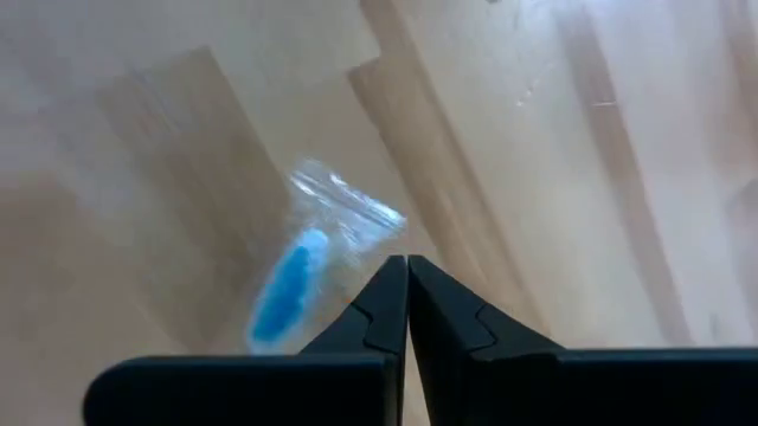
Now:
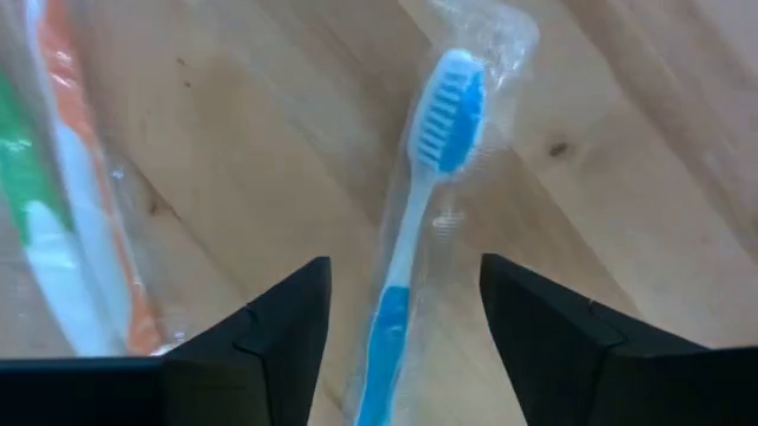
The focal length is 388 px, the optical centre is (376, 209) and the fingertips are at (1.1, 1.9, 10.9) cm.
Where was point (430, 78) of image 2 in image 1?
[285, 253]
